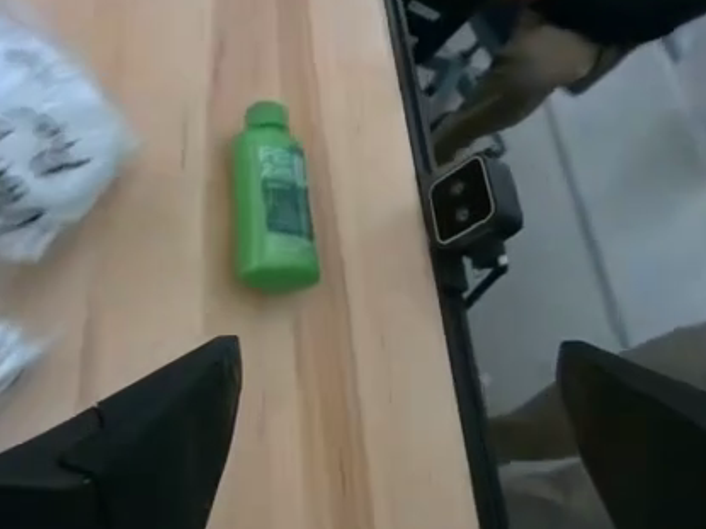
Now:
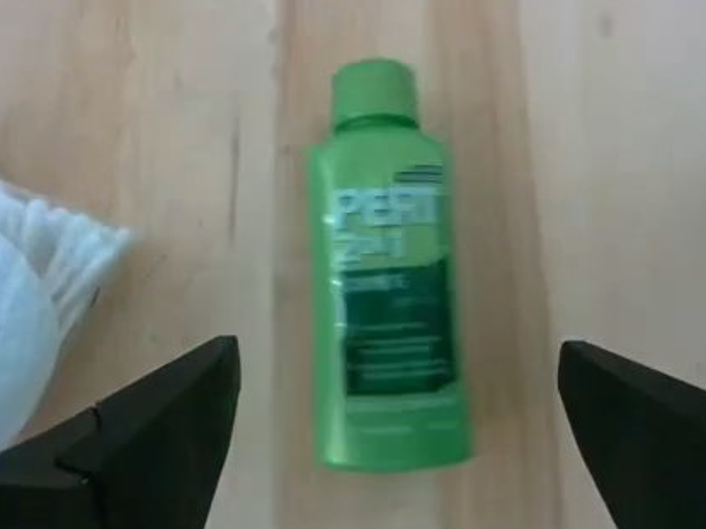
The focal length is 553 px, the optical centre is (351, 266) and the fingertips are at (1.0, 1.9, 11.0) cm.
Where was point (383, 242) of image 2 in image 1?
[283, 171]
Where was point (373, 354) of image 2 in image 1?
[280, 216]
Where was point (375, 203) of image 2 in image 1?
[279, 155]
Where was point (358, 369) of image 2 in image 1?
[272, 221]
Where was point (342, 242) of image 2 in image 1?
[266, 166]
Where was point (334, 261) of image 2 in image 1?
[260, 174]
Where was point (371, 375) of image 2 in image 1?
[280, 224]
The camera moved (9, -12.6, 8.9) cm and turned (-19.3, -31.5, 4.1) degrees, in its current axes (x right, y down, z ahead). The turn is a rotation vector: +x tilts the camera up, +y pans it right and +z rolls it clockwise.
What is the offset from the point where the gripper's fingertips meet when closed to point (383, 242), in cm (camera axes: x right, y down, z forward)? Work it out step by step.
In image 1: (283, 171)
Lens distortion: small
Without the rotation = (283, 171) rotated by (19.3, 31.5, -4.1) degrees = (602, -72)
Disparity in y = -72 − 242 = -314 px
Pixels from centre = -72 − 266 = -338 px
Depth = (focal length × move down − pixels from centre × move ahead) / disparity = (553 × (-12.6) − (-338) × 8.9) / (-314) = (-6967.8 − (-3008.2)) / (-314) = -3959.6 / (-314) = 12.6 cm
Right of the camera = (x − centre x) × depth / focal length = (383 − 351) × 12.6 / 553 = 0.7 cm
Down from the camera = (y − centre y) × depth / focal length = (242 − 266) × 12.6 / 553 = -0.5 cm
From the fingertips = (right, down, depth) − fingertips = (0.7, -0.5, 12.6) − (1.0, 1.9, 11.0) = (-0.3, -2.4, 1.6) cm
If I closed now, would that point be between the fingertips? no
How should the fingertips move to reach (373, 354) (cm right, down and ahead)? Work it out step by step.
In image 1: (280, 216)
Lens distortion: small
Without the rotation = (280, 216) rotated by (19.3, 31.5, -4.1) degrees = (599, -11)
Disparity in y = -11 − 354 = -365 px
Pixels from centre = -11 − 266 = -277 px
Depth = (focal length × move down − pixels from centre × move ahead) / disparity = (553 × (-12.6) − (-277) × 8.9) / (-365) = (-6967.8 − (-2465.3)) / (-365) = -4502.5 / (-365) = 12.3 cm
Right of the camera = (x − centre x) × depth / focal length = (373 − 351) × 12.3 / 553 = 0.5 cm
Down from the camera = (y − centre y) × depth / focal length = (354 − 266) × 12.3 / 553 = 2.0 cm
From the fingertips = (right, down, depth) − fingertips = (0.5, 2.0, 12.3) − (1.0, 1.9, 11.0) = (-0.5, 0.1, 1.3) cm
If I closed now, would that point be between the fingertips? maybe
